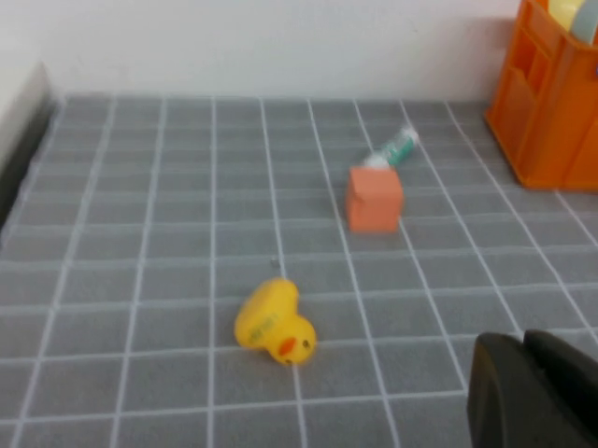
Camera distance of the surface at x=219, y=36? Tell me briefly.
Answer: The depth of the surface at x=219, y=36 is 572 millimetres.
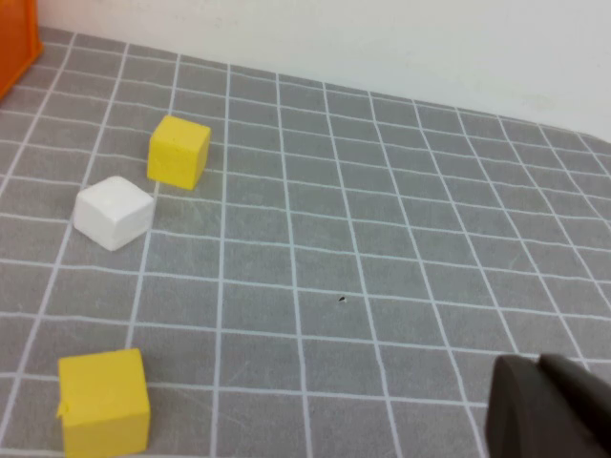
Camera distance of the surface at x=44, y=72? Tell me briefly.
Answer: The depth of the surface at x=44, y=72 is 510 millimetres.
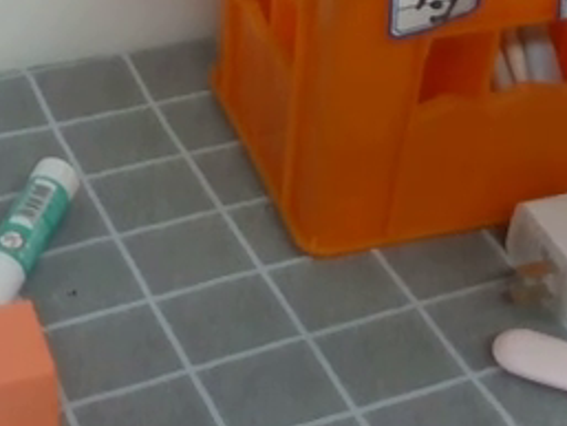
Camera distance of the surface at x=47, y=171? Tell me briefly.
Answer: The depth of the surface at x=47, y=171 is 564 millimetres.
